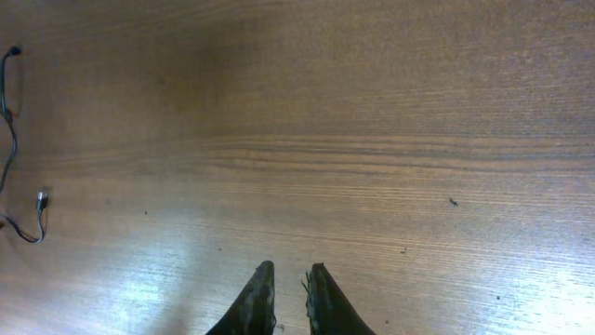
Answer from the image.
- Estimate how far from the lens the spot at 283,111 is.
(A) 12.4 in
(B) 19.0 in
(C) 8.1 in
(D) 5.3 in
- (A) 12.4 in
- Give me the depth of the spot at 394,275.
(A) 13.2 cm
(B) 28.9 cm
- (B) 28.9 cm
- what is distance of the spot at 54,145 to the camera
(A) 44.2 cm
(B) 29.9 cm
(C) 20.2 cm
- (A) 44.2 cm
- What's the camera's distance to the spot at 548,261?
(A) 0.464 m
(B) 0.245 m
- (B) 0.245 m
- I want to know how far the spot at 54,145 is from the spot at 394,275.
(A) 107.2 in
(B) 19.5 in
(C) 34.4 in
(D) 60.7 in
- (B) 19.5 in
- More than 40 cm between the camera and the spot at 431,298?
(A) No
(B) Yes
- (A) No
